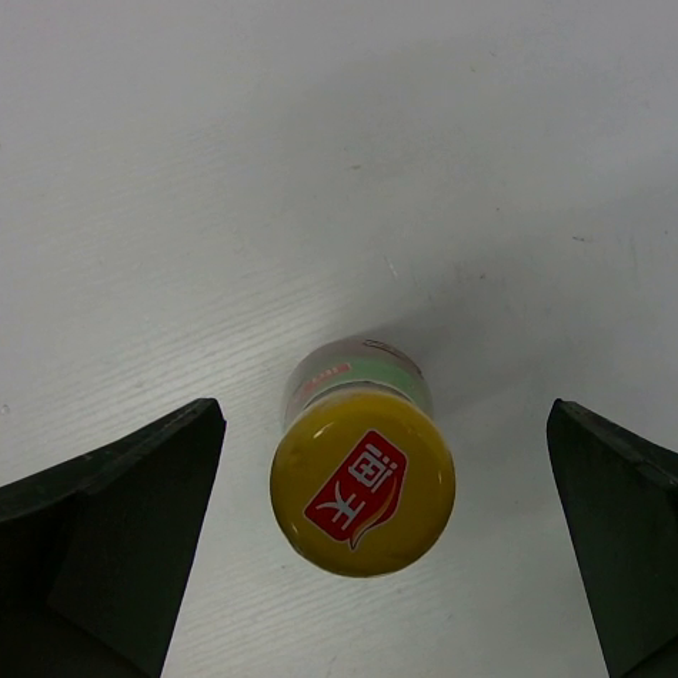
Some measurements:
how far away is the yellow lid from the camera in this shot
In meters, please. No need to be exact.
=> approx. 0.10m
